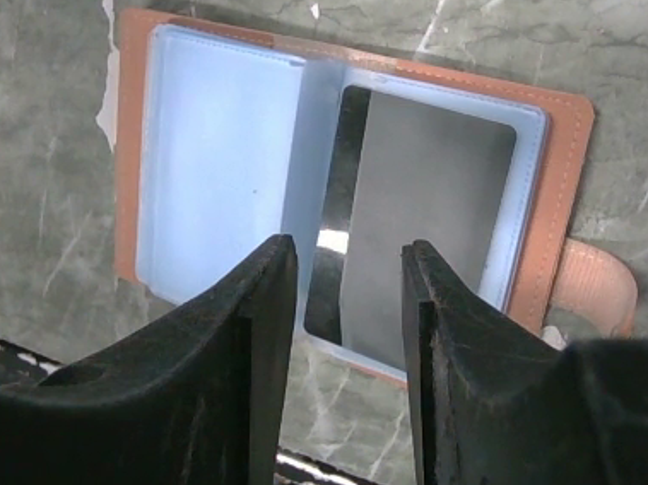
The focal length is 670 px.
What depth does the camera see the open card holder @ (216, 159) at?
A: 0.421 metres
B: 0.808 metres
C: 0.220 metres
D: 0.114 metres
C
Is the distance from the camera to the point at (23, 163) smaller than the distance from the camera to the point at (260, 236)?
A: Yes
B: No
B
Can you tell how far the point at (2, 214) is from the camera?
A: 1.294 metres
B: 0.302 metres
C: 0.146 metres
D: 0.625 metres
B
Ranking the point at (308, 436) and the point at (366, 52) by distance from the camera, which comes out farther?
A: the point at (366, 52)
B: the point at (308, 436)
B
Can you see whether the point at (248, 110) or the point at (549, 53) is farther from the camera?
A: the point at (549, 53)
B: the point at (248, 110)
B
